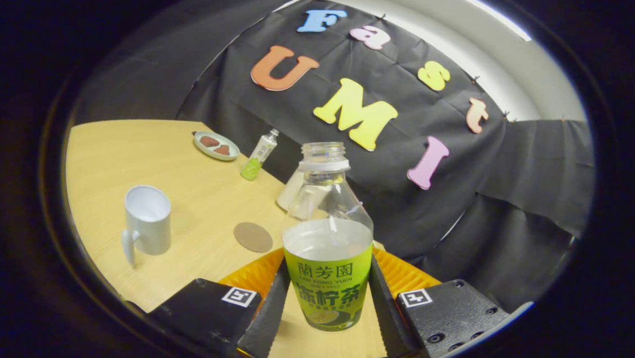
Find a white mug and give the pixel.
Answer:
[148, 218]

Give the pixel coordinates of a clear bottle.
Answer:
(327,252)

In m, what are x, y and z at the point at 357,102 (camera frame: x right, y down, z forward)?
(0.185, -0.417, 0.770)

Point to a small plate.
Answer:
(216,144)

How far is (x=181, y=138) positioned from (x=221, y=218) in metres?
0.418

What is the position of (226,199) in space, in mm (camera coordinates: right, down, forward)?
(-259, 68, 461)

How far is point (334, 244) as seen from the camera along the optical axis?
0.097 metres

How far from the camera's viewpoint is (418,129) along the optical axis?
0.780 metres

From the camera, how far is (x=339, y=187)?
0.368 ft

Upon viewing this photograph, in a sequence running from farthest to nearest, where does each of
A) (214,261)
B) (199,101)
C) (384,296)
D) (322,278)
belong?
(199,101) > (214,261) > (322,278) > (384,296)

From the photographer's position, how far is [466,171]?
77.8 cm

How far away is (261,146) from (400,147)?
25.04 inches

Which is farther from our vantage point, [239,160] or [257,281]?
[239,160]

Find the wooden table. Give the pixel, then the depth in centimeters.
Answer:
(204, 196), 39.8 centimeters

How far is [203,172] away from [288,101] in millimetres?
534

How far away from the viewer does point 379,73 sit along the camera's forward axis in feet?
2.398

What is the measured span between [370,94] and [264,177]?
67.7 centimetres

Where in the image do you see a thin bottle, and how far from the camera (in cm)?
(259, 155), 60.0 cm

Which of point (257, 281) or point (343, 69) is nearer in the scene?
point (257, 281)

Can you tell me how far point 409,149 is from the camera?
2.603 ft

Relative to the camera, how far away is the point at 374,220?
2.855 feet

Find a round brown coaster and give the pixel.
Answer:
(253, 236)

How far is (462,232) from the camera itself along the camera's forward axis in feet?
2.323
